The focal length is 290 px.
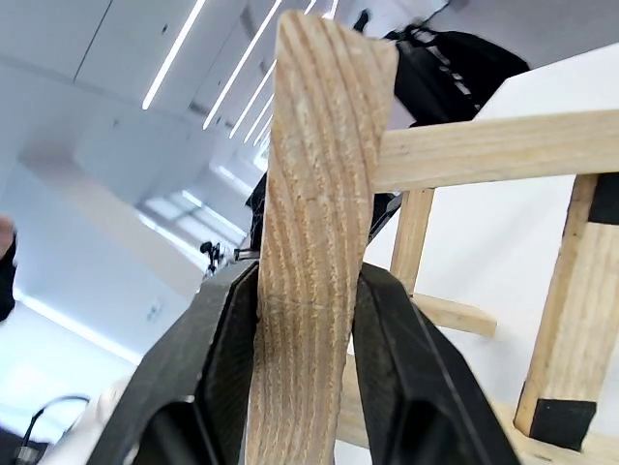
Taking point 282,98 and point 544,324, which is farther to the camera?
point 544,324

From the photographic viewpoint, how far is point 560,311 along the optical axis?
4.23 inches

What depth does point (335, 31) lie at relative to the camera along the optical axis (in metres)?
0.077

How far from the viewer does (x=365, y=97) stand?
0.079 meters

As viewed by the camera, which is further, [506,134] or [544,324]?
[544,324]

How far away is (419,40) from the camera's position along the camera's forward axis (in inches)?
34.29

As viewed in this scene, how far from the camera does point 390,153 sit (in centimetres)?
8.4

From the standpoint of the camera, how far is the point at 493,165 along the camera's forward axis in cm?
8.9

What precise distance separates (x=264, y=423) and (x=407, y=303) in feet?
0.197

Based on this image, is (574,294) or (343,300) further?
(574,294)

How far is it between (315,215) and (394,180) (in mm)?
25

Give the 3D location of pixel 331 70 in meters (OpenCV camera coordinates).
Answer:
(0.007, -0.048, 0.078)

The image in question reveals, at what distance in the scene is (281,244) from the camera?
0.082 meters

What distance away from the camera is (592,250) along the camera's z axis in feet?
0.336

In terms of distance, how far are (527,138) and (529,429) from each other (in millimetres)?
111

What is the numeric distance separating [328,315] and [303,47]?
0.072 meters

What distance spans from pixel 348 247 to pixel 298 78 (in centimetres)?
4.7

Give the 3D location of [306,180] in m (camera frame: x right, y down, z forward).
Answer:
(0.000, -0.019, 0.081)

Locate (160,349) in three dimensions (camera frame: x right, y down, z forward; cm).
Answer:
(-2.9, 2.0, 5.9)

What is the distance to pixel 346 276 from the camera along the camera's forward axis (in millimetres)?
82

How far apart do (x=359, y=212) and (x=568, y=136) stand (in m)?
0.069
